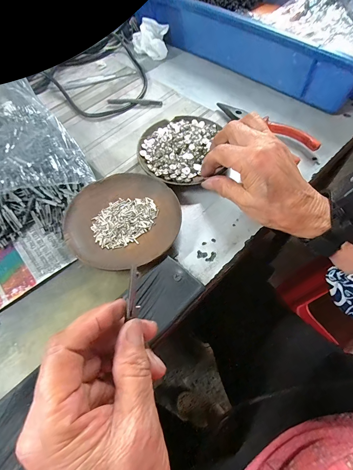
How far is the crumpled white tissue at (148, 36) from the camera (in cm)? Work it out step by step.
Edge pixels: (153, 19), (153, 60)
Physical size ≈ 6.9 cm
Size in pixels = 60 - 19 = 41 px
Focal length ≈ 260 px
Depth = focal length * physical size / size in pixels = 260 * 6.9 / 41 = 43.8 cm
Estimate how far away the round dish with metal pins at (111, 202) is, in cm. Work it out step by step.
Edge pixels: (63, 221), (181, 221)
Physical size ≈ 12.1 cm
Size in pixels = 181 - 63 = 118 px
Depth = focal length * physical size / size in pixels = 260 * 12.1 / 118 = 26.7 cm
